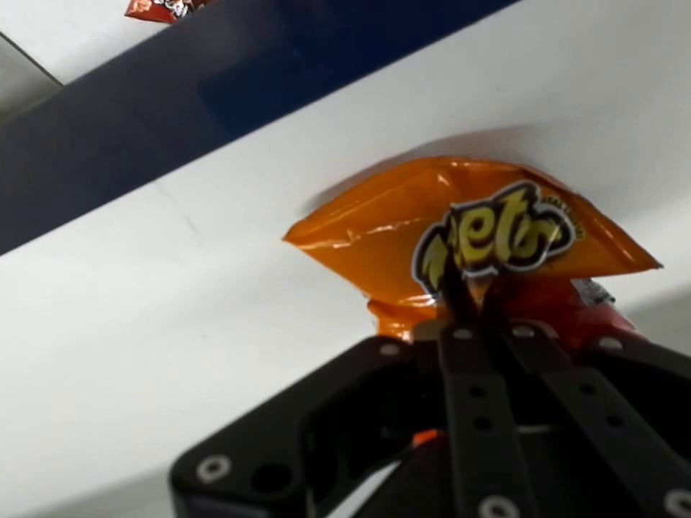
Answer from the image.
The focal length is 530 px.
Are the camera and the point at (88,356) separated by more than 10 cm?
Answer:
Yes.
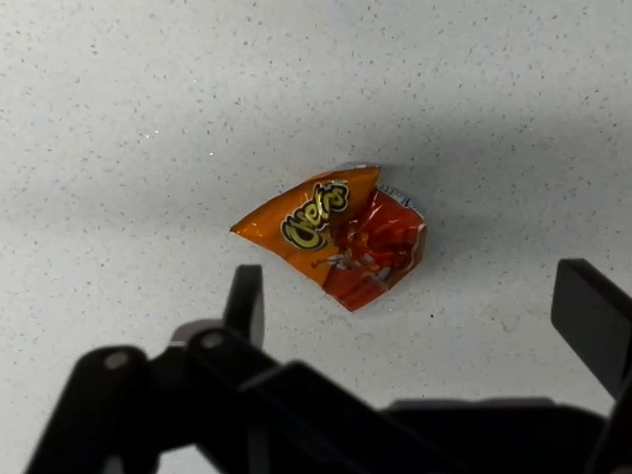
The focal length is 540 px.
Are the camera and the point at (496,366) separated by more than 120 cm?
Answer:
No.
